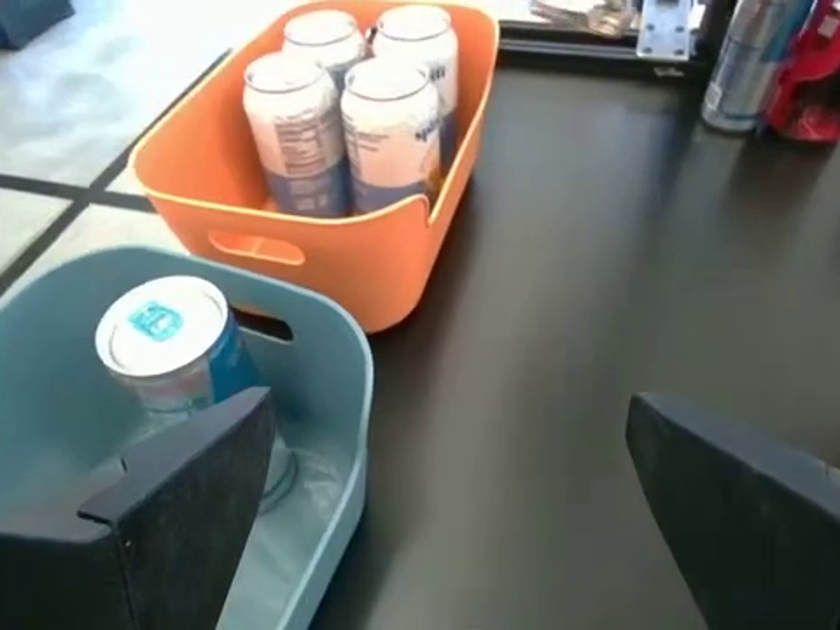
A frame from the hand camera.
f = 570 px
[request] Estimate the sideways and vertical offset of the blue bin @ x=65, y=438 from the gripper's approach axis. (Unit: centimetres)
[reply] 20.3 cm left, 11.7 cm down.
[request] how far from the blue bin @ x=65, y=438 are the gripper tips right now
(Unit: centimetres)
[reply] 29.6 cm.
